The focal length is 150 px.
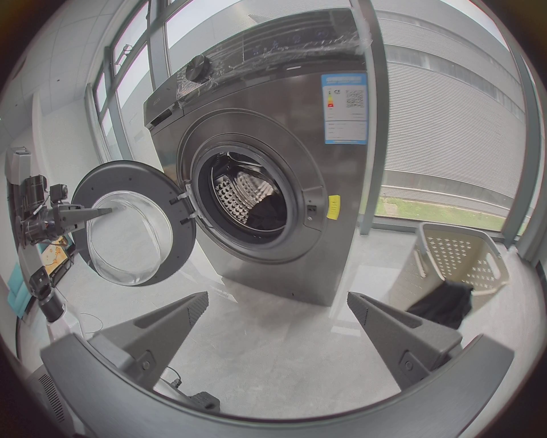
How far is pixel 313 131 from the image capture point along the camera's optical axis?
21.3 centimetres

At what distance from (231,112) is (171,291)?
901 millimetres

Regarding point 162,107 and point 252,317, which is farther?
point 252,317

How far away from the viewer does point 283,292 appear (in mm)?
566

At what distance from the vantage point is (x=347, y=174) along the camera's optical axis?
0.23 m

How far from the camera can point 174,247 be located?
0.45 meters

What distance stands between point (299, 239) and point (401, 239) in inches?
33.01

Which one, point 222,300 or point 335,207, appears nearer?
point 335,207

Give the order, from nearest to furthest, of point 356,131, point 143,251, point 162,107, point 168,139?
1. point 356,131
2. point 162,107
3. point 168,139
4. point 143,251

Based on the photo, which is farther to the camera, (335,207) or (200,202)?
(200,202)

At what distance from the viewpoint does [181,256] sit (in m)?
0.47

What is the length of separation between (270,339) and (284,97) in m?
0.71

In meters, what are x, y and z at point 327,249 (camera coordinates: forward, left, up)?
(0.345, -0.130, -0.075)

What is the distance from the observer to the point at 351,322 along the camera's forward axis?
0.46 metres

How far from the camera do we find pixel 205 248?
23.91 inches

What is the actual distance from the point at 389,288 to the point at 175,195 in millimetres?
923

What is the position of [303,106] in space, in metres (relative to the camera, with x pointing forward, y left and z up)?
(0.194, -0.046, 0.175)

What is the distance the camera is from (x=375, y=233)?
2.761 feet

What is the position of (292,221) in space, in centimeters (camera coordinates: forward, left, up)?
(34.1, -4.2, -0.5)

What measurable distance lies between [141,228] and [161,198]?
0.12 m

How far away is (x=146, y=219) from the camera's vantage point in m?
0.37

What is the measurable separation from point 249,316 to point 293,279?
0.922 ft

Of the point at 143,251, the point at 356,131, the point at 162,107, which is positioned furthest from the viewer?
the point at 143,251
